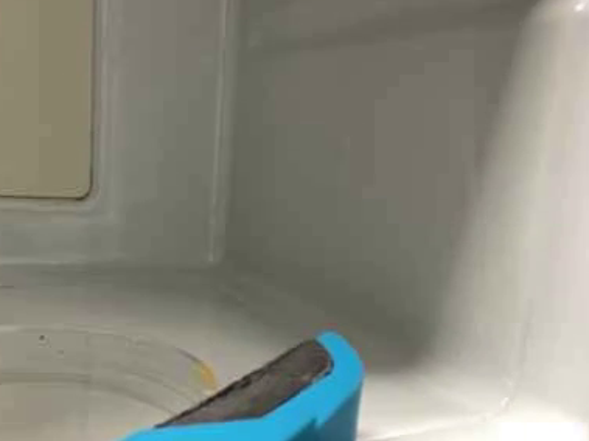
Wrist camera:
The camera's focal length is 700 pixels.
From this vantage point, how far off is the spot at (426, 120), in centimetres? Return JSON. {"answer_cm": 25.2}
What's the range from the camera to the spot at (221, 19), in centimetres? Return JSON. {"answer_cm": 36.6}
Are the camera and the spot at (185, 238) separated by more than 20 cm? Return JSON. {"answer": true}
